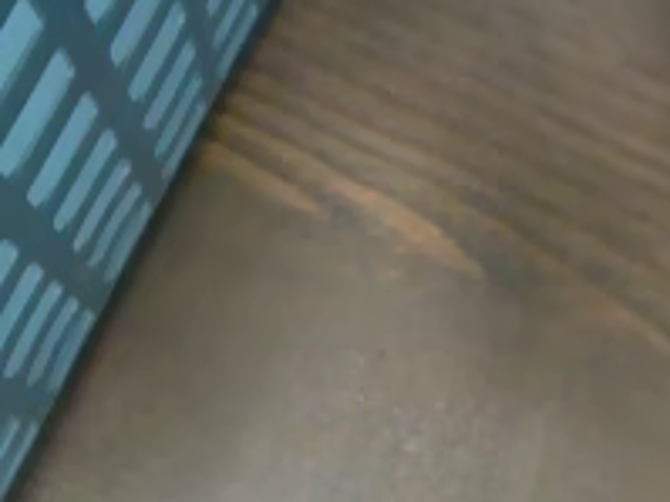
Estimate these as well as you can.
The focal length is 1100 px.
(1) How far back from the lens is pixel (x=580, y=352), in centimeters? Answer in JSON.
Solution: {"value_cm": 37.0}
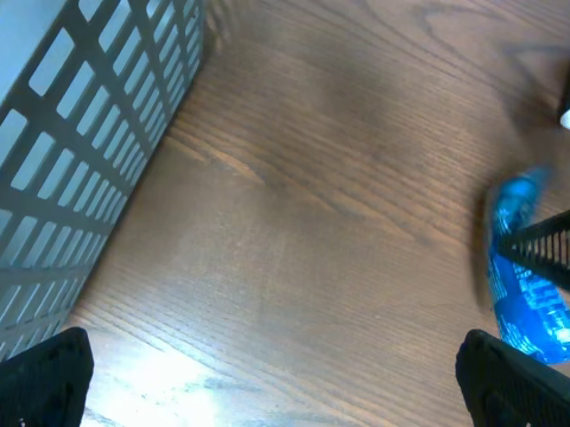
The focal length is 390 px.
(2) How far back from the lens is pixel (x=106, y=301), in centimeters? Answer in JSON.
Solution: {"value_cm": 34.4}
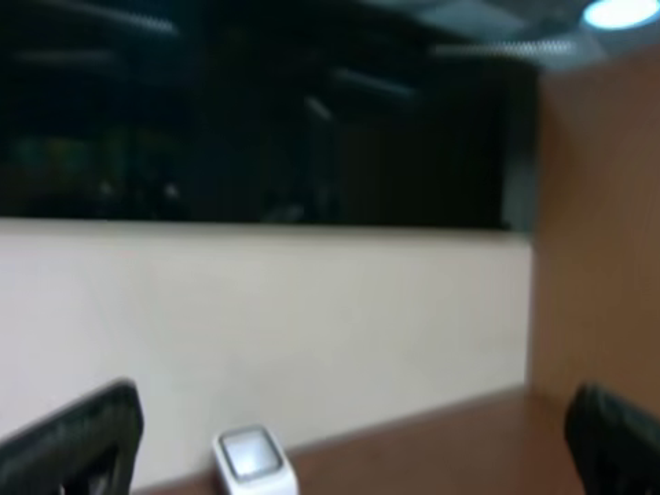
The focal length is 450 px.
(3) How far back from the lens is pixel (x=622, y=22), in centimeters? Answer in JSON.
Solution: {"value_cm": 84.5}
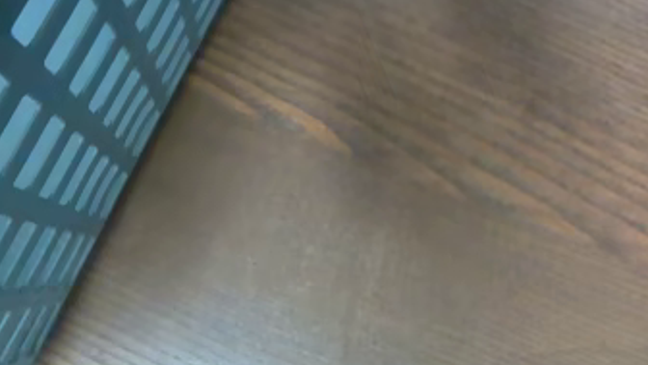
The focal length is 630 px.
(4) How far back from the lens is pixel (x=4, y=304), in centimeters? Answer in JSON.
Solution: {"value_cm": 24.8}
